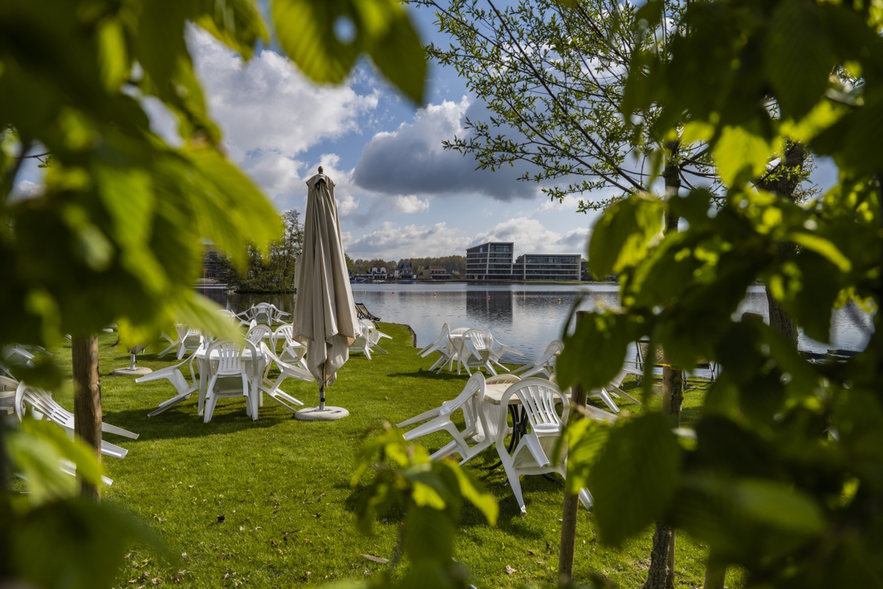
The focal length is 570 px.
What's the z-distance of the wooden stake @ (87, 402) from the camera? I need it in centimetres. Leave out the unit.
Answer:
253.9
